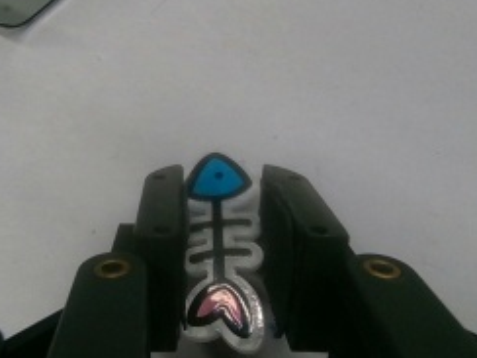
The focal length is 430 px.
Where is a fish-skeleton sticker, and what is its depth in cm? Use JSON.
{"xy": [225, 313], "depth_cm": 7.9}
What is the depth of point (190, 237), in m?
0.088
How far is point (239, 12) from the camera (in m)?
0.156
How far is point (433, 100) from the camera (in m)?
0.134
